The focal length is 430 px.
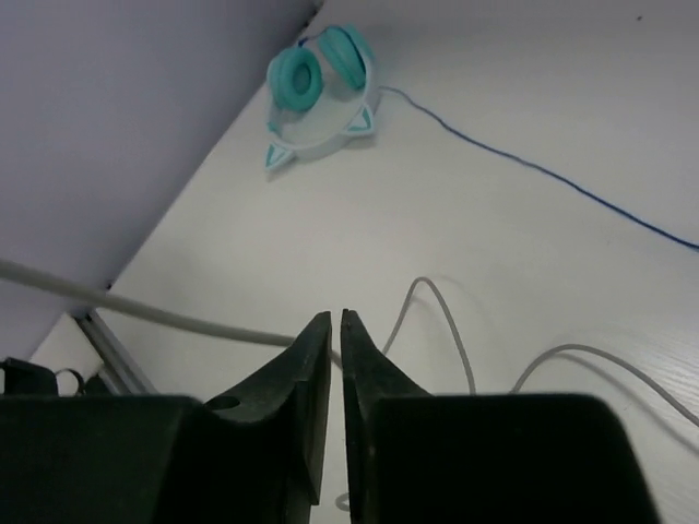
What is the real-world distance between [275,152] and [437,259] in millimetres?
294

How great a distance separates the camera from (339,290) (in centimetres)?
45.4

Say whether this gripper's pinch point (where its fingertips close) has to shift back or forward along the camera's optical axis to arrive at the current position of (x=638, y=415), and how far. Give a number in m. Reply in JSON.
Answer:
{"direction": "forward", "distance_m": 0.131}

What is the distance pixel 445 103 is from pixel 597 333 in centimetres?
31.9

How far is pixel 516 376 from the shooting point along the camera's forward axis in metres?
0.33

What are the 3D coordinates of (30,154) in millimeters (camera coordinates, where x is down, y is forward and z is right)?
(-159, 612, -462)

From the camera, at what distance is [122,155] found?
69.5 cm

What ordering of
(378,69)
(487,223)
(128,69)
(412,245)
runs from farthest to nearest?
1. (128,69)
2. (378,69)
3. (412,245)
4. (487,223)

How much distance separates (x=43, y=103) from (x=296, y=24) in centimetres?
46.3

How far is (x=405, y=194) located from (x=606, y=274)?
21.4 cm

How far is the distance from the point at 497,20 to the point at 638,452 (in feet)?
1.64

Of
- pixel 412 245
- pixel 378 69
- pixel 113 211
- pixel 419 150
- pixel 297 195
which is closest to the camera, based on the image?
pixel 412 245

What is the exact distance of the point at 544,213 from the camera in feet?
1.25

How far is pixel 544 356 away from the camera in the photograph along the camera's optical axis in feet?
1.06

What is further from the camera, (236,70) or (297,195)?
(236,70)

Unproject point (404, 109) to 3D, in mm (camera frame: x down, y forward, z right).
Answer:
(-194, 539, 66)

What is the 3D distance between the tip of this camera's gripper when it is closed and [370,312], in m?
0.28

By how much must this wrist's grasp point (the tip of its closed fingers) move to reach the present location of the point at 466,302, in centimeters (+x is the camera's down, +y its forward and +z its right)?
(1.4, 22.8, 10.6)

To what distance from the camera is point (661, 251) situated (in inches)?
12.58

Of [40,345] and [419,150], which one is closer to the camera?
[419,150]

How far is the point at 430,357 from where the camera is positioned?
37.0cm

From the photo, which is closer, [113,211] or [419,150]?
[419,150]

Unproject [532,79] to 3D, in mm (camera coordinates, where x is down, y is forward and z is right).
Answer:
(-200, 460, 194)

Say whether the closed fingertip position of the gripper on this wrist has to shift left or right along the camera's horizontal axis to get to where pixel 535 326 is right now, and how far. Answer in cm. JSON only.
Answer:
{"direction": "right", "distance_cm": 15.0}

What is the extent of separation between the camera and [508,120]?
1.475 feet

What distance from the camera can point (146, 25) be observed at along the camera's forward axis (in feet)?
2.16

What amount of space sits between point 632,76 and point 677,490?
1.155 ft
